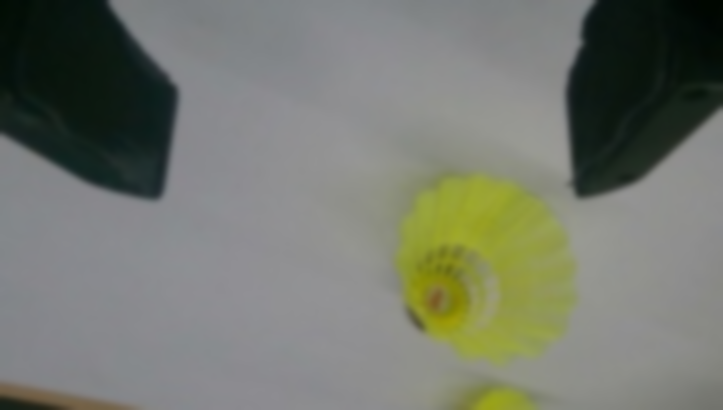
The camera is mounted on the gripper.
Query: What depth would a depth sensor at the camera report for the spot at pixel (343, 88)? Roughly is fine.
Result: The spot at pixel (343, 88) sits about 166 mm away.
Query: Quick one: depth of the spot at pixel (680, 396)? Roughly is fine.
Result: 311 mm, roughly.
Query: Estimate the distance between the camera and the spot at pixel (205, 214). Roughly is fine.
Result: Approximately 221 mm.
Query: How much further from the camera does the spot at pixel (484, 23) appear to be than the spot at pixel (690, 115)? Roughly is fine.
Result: The spot at pixel (484, 23) is farther by 82 mm.
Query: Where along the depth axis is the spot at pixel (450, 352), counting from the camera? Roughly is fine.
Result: 293 mm.
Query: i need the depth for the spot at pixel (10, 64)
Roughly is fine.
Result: 70 mm, roughly.
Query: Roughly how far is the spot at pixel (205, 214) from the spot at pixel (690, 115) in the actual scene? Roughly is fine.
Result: approx 191 mm
